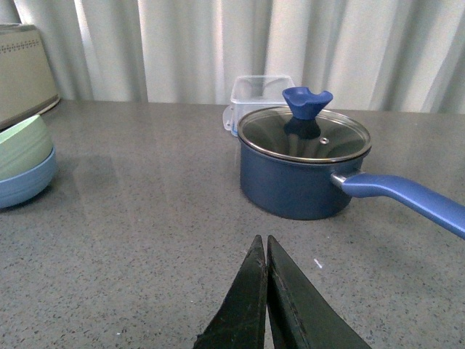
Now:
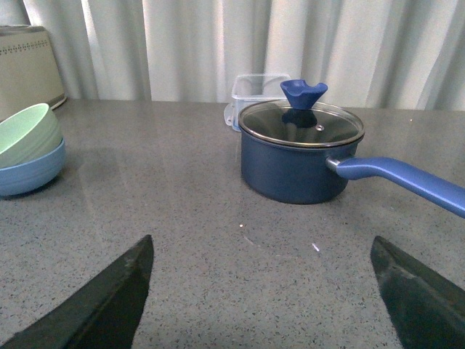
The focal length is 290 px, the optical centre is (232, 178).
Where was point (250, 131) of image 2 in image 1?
[250, 143]
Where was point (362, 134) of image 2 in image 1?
[369, 148]
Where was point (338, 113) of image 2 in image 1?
[342, 121]
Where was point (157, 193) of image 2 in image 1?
[151, 207]
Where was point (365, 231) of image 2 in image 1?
[371, 251]
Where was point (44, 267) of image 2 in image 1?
[28, 294]
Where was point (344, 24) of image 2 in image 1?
[348, 24]
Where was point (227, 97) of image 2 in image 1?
[226, 98]
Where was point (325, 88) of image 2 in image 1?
[330, 97]
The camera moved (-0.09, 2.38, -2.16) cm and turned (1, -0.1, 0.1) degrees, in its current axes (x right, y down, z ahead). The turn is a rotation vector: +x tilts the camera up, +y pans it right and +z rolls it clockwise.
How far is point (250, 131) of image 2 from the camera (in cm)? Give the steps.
Same point in image 1: (250, 143)
Lens distortion: small
Without the rotation = (250, 143) rotated by (-1, 0.1, -0.1) degrees = (250, 148)
Disparity in y = 148 - 131 = 17 px
Pixels from centre = 148 - 178 = -30 px
Depth = (focal length * move down - pixels from centre * move ahead) / disparity = (290 * 2.38 - (-30) * (-2.16)) / 17 = (690.2 - 64.8) / 17 = 625.4 / 17 = 36.8 cm
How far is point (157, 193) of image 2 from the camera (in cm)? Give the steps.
Same point in image 1: (151, 207)
Lens distortion: small
Without the rotation = (151, 207) rotated by (-1, 0.1, -0.1) degrees = (151, 212)
Disparity in y = 212 - 193 = 19 px
Pixels from centre = 212 - 178 = 34 px
Depth = (focal length * move down - pixels from centre * move ahead) / disparity = (290 * 2.38 - 34 * (-2.16)) / 19 = (690.2 - (-73.44)) / 19 = 763.64 / 19 = 40.2 cm
